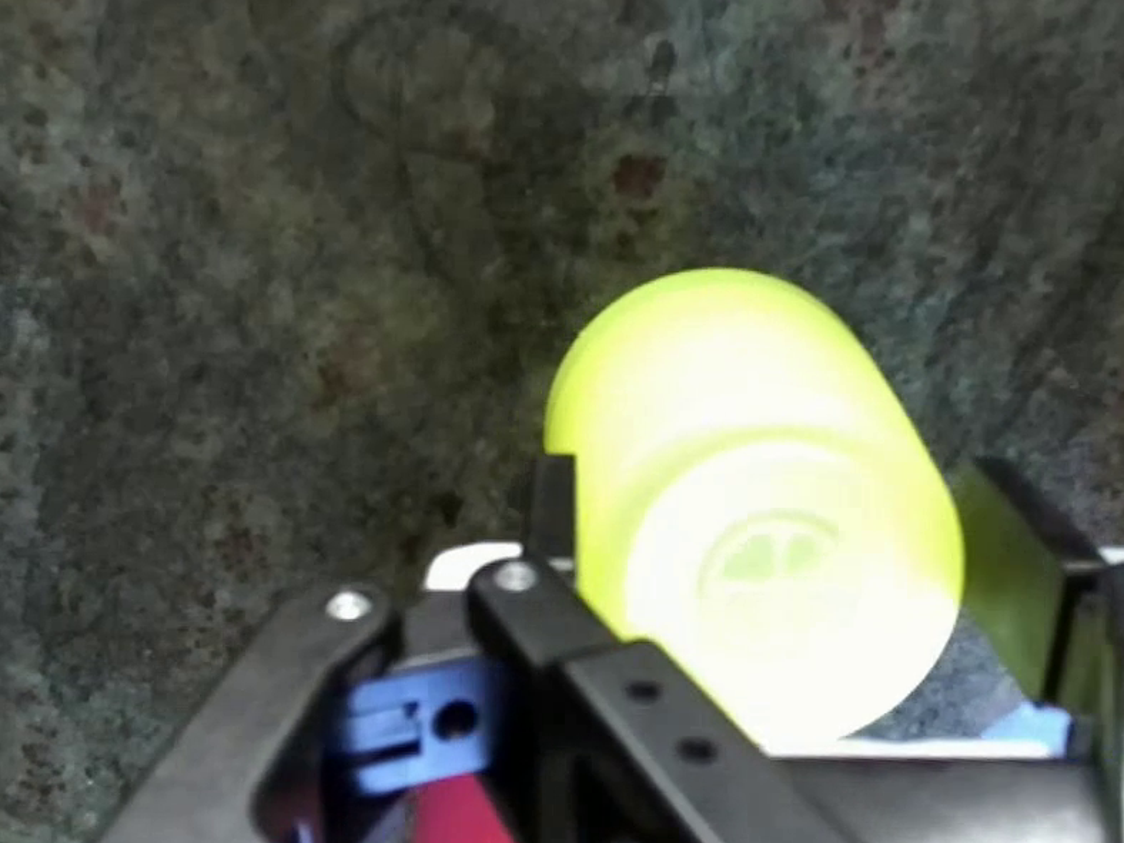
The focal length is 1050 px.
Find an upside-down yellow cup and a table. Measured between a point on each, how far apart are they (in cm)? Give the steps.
Upside-down yellow cup: pixel (785, 591), depth ≈ 15.3 cm
Table: pixel (223, 320), depth ≈ 23.0 cm
Difference in the image plane ≈ 11.7 cm
Depth difference = 23.0 − 15.3 = 7.7 cm
Straight-line distance = √(difference in the image plane² + depth difference²) = √(11.7² + 7.7²) = 14.0 cm
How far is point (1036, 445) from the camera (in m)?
0.23
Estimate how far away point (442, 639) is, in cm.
11.9
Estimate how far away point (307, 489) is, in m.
0.24
